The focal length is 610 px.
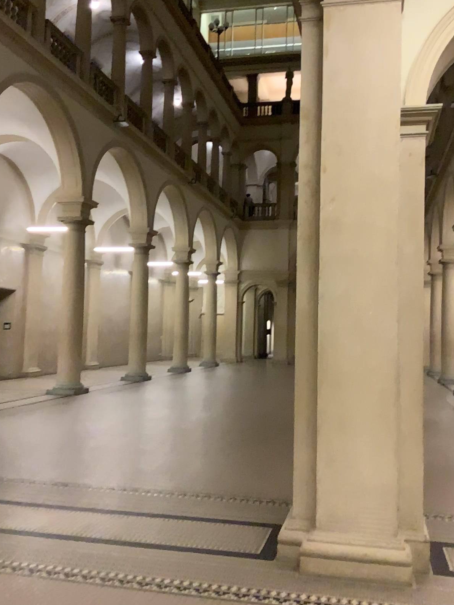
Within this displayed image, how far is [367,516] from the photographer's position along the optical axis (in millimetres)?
3998

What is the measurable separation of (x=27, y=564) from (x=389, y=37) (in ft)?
14.3

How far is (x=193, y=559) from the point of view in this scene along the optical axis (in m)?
4.26

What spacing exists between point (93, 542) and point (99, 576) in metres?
0.63

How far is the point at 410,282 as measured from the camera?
13.7 feet

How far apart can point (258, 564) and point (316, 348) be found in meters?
1.52

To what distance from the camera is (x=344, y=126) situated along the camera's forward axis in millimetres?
4205

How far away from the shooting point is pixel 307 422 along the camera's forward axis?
4.17m

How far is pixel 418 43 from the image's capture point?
426 centimetres

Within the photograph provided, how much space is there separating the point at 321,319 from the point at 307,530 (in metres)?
1.43

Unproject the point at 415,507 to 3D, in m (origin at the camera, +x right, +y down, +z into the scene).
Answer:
(1.25, 1.36, 4.01)

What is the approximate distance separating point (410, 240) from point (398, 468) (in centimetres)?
154

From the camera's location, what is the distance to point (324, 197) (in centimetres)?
421

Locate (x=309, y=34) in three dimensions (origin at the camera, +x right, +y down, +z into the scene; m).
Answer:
(0.62, -2.01, 4.48)

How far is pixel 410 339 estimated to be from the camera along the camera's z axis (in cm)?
414

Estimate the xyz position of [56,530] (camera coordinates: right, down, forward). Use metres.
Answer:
(-1.31, 1.76, 4.75)

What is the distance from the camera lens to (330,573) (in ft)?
13.1

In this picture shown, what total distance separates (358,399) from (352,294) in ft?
2.33
